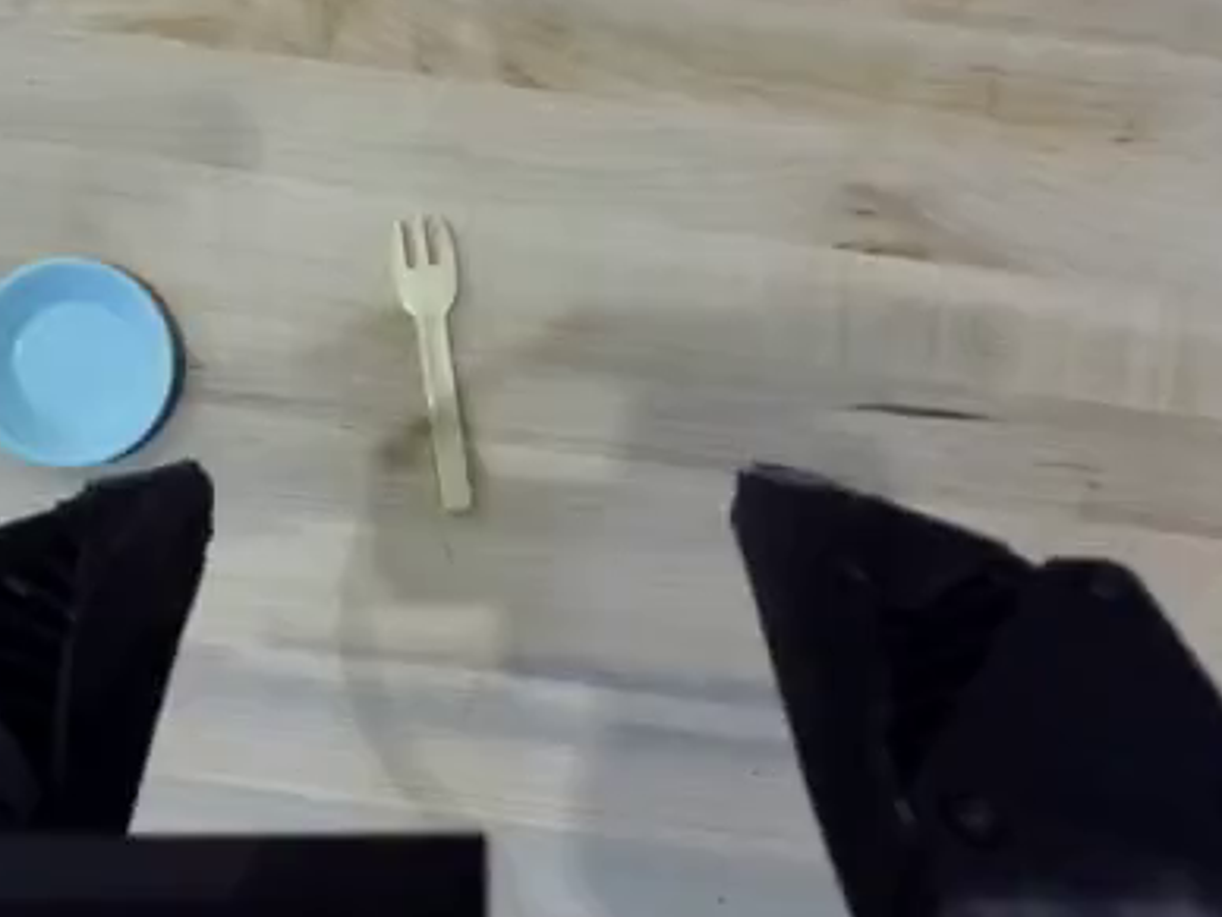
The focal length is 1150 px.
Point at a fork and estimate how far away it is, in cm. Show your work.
Position in the image: (436, 357)
Edge pixels: (421, 215), (442, 504)
Apparent span = √((442 − 421)² + (504 − 215)²) = 290 px
Real span ≈ 11.0 cm
Depth = focal length × real span / apparent span = 1150 × 11.0 / 290 = 43.6 cm
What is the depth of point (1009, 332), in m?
0.444
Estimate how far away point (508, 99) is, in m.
0.442
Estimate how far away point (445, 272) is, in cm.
43.8
